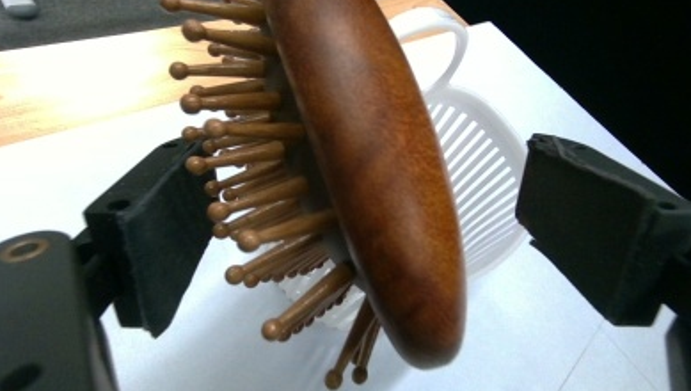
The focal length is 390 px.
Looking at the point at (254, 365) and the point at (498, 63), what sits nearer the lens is the point at (254, 365).
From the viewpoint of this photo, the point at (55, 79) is 10.4 inches away.
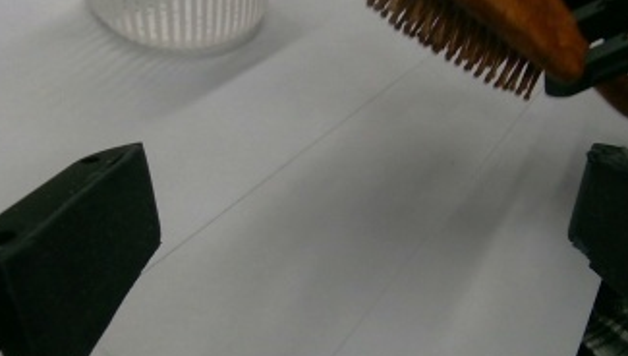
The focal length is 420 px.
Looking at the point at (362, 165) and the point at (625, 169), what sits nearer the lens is the point at (625, 169).
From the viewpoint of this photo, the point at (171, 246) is 8.3 inches away.
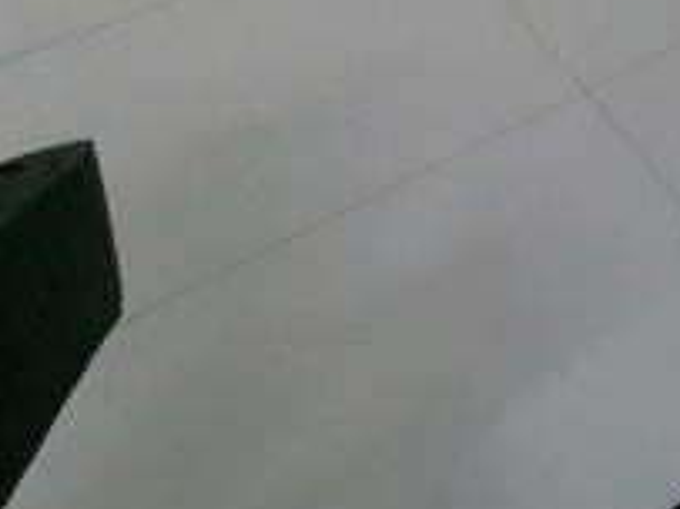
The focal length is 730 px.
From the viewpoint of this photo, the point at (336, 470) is 6.6 inches away.
